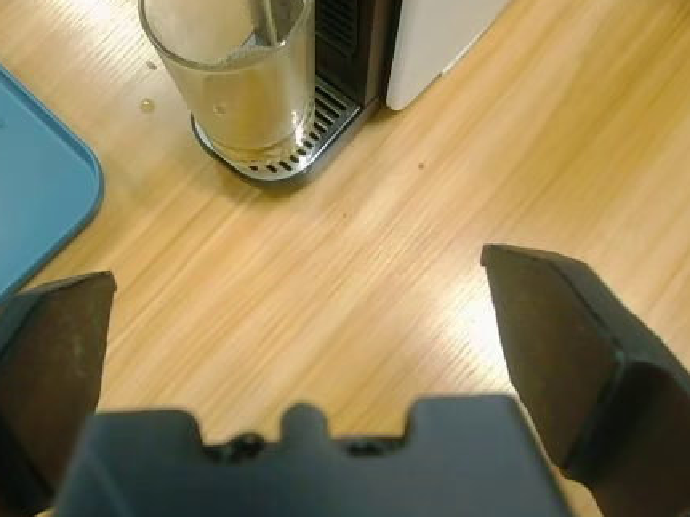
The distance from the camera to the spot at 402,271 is 28 cm.
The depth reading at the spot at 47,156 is 29 cm.
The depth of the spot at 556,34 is 33 cm.
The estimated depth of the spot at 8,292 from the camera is 26 cm.
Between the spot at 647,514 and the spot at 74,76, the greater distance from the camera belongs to the spot at 74,76.
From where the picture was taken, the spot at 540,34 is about 33 cm away.
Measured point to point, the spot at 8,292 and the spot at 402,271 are 23 cm apart.
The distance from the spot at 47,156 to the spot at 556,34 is 33 cm.
